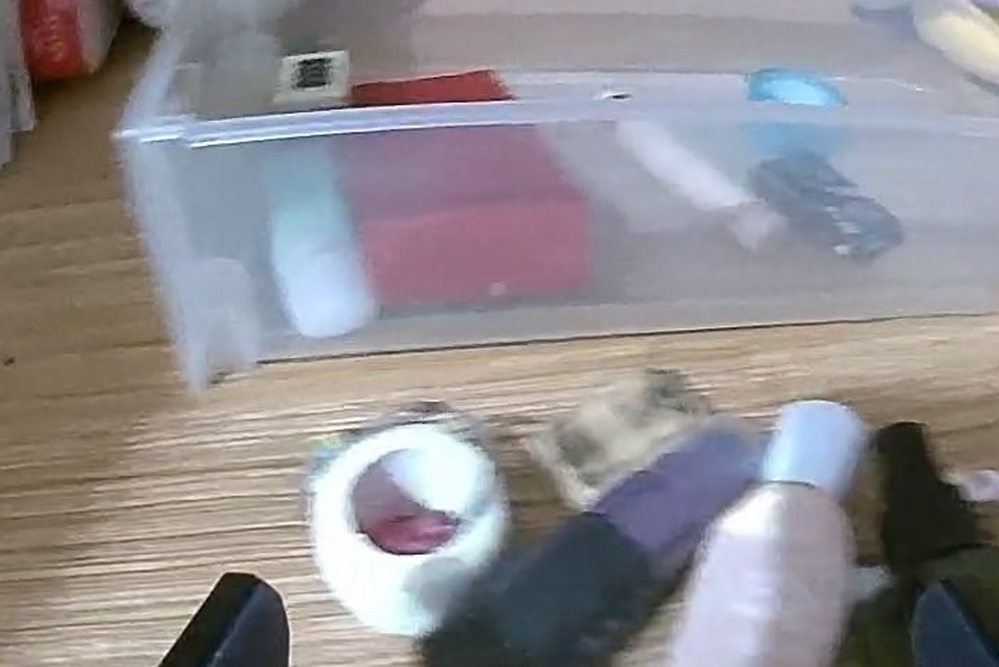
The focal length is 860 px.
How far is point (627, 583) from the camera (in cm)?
16.1
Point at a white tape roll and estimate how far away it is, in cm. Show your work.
Pixel: (442, 472)
Opposite edges: (334, 595), (469, 441)
Size in the image = √((469 − 334)² + (595 − 441)²) = 205 px
Physical size ≈ 4.1 cm
Depth = focal length × physical size / size in the image = 860 × 4.1 / 205 = 17.2 cm
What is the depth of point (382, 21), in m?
0.301
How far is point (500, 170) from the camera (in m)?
0.182
